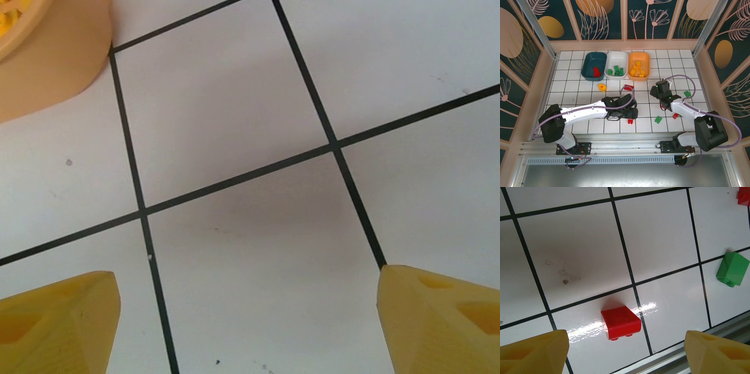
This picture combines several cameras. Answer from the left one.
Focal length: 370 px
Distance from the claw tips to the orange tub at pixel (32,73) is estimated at 15cm.
